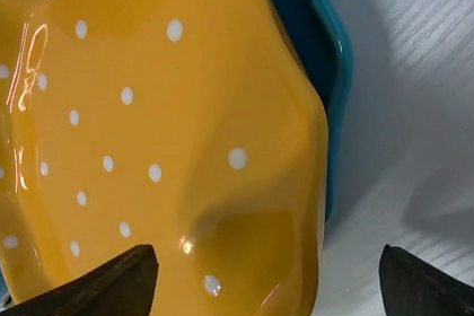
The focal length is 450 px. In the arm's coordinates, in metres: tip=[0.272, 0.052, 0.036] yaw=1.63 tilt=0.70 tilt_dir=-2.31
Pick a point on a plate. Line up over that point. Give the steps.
Plate: at (146, 110)
Where the gripper would land: (265, 255)
Error right in the image ≈ -0.057 m
Error up in the image ≈ 0.042 m
Image right, in the arm's axes = (cos(yaw), sin(yaw)) = (cos(1.63), sin(1.63)) = (-0.059, 0.998)
Image up, in the arm's axes = (-sin(yaw), cos(yaw)) = (-0.998, -0.059)
Move = error right * image right + error up * image up = -0.057 * (-0.059, 0.998) + 0.042 * (-0.998, -0.059) = (-0.039, -0.059) m
New position = tip + move = (0.272, 0.052) + (-0.039, -0.059) = (0.233, -0.007) m
Distance to move = sqrt((-0.039)^2 + (-0.059)^2) = 0.071 m
Lined up before the move (within 0.02 m)? 0.071 >= 0.02, so no
